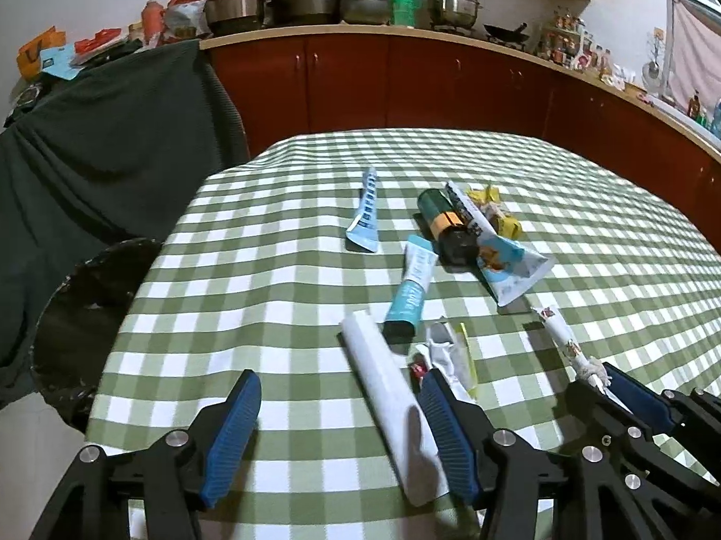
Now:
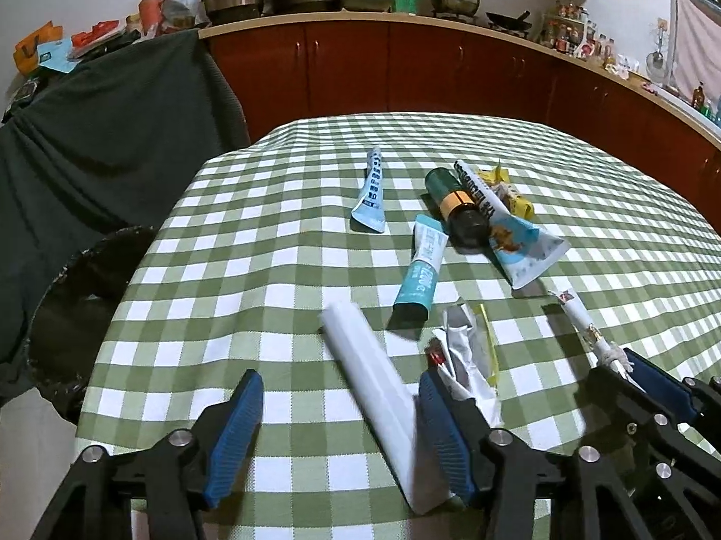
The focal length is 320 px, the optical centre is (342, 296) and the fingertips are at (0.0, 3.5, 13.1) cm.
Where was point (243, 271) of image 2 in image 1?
[244, 288]
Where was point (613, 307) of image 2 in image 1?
[597, 321]
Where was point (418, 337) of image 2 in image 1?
[406, 352]
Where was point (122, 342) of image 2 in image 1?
[130, 353]
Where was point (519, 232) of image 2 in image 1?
[505, 252]
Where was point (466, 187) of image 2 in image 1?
[456, 208]
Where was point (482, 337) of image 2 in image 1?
[463, 352]
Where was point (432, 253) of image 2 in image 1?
[421, 272]
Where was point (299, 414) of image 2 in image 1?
[296, 422]
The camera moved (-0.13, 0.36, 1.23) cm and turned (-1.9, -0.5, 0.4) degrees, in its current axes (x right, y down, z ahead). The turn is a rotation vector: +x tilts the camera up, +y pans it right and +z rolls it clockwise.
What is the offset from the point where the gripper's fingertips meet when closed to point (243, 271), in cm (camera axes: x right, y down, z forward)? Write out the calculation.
In image 1: (244, 288)
Lens distortion: small
Without the rotation = (244, 288) rotated by (1.9, 0.5, -0.4) degrees = (247, 278)
Shift in y = 278 - 271 = 7 px, too small to triangulate
Estimated depth ≈ 17.4 cm
Right of the camera ≈ -5.6 cm
Down from the camera ≈ -1.5 cm
From the fingertips = (right, down, depth) - fingertips = (-5.6, -1.5, 17.4) - (0.0, 3.5, 13.1) = (-5.6, -5.0, 4.3) cm
Would the fingertips close on that exact spot? no
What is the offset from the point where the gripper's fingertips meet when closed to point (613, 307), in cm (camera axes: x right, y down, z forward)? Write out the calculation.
In image 1: (597, 321)
Lens distortion: too large to triangulate
Estimated depth ≈ 15.4 cm
Right of the camera ≈ 17.8 cm
Down from the camera ≈ 0.7 cm
From the fingertips = (right, down, depth) - fingertips = (17.8, 0.7, 15.4) - (0.0, 3.5, 13.1) = (17.8, -2.8, 2.3) cm
Would the fingertips close on that exact spot? no
